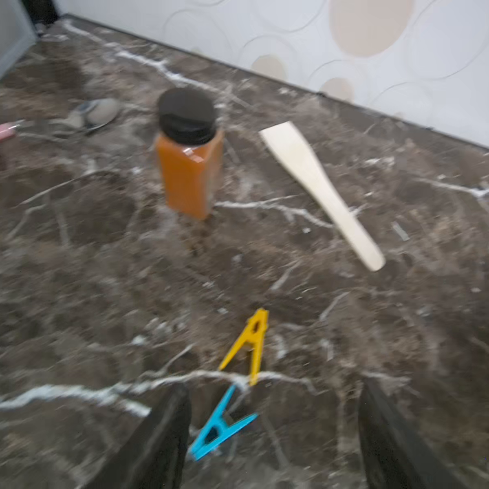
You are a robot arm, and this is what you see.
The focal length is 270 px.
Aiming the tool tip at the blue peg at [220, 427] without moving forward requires 38mm to the left and 115mm down.
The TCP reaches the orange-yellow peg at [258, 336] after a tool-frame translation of 12mm to the left, 86mm down and 115mm forward.
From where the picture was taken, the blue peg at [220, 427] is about 200mm away.
